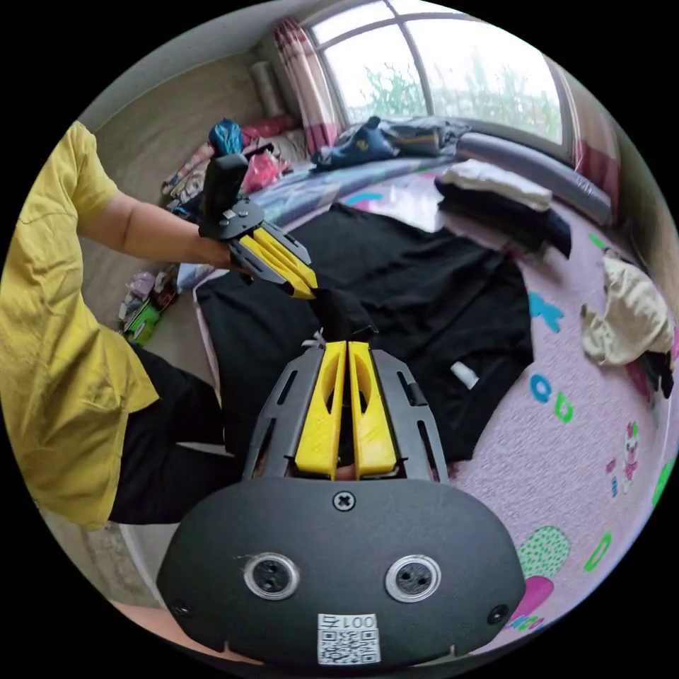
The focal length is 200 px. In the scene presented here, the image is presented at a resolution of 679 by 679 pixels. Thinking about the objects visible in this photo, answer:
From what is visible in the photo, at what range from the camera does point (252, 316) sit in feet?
1.389

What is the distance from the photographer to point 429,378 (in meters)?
0.268

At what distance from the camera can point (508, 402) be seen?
0.217 m

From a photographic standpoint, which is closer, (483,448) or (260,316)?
(483,448)

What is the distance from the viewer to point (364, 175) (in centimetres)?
71.9

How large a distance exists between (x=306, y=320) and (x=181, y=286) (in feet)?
1.946

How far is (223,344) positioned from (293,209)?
579 millimetres

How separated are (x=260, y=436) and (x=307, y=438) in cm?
1.8

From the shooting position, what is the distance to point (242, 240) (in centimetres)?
17.7

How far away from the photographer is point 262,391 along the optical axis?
12.64 inches

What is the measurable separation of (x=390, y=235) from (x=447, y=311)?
0.288m

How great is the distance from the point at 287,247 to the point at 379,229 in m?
0.400

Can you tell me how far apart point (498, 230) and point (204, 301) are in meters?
0.895

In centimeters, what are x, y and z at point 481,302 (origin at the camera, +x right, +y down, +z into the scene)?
(24.9, -7.8, 29.9)

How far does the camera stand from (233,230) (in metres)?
0.175

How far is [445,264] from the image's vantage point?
0.366 meters

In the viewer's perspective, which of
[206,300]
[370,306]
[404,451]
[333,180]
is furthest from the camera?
[333,180]

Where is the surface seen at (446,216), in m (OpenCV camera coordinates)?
(0.321, -0.394, 0.482)

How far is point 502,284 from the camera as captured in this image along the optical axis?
306 millimetres

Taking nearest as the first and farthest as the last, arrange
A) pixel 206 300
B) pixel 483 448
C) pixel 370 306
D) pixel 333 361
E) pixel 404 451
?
pixel 404 451 < pixel 333 361 < pixel 483 448 < pixel 370 306 < pixel 206 300

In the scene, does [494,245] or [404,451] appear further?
[494,245]

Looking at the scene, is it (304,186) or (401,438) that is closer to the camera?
(401,438)

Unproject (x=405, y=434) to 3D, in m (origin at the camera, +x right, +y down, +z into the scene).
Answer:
(0.023, 0.032, 0.066)
